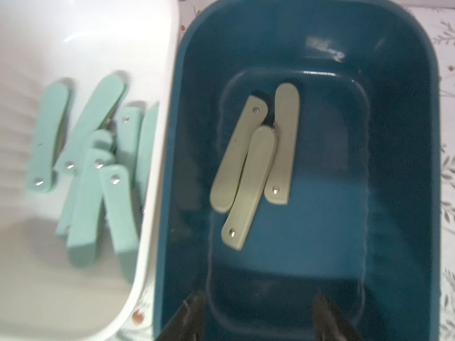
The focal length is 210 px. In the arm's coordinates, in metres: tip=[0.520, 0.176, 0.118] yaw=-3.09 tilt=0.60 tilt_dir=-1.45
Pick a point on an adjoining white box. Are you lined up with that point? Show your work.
Adjoining white box: pixel (6, 49)
Where the gripper would land, going straight down: (264, 263)
Offset right in the picture ≈ -0.214 m
Offset up in the picture ≈ 0.162 m
Picture right, in the arm's axes = (cos(yaw), sin(yaw)) = (cos(-3.09), sin(-3.09)) = (-0.999, -0.052)
Picture up, in the arm's axes = (-sin(yaw), cos(yaw)) = (0.052, -0.999)
Move = offset right × picture right + offset up × picture up = -0.214 × (-0.999, -0.052) + 0.162 × (0.052, -0.999) = (0.222, -0.151) m
New position = tip + move = (0.520, 0.176) + (0.222, -0.151) = (0.742, 0.025) m
Length of the move = √(0.222² + (-0.151)²) = 0.268 m
Lined up (within 0.02 m)? 0.268 ≥ 0.02, so no
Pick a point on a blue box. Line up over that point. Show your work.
Blue box: pixel (401, 165)
Where the gripper would land, going straight down: (264, 263)
Offset right in the picture ≈ 0.099 m
Offset up in the picture ≈ 0.073 m
Picture right, in the arm's axes = (cos(yaw), sin(yaw)) = (cos(-3.09), sin(-3.09)) = (-0.999, -0.052)
Picture up, in the arm's axes = (-sin(yaw), cos(yaw)) = (0.052, -0.999)
Move = offset right × picture right + offset up × picture up = 0.099 × (-0.999, -0.052) + 0.073 × (0.052, -0.999) = (-0.095, -0.078) m
New position = tip + move = (0.520, 0.176) + (-0.095, -0.078) = (0.425, 0.098) m
Length of the move = √((-0.095)² + (-0.078)²) = 0.123 m
Lined up before moving (within 0.02 m)? 0.123 ≥ 0.02, so no
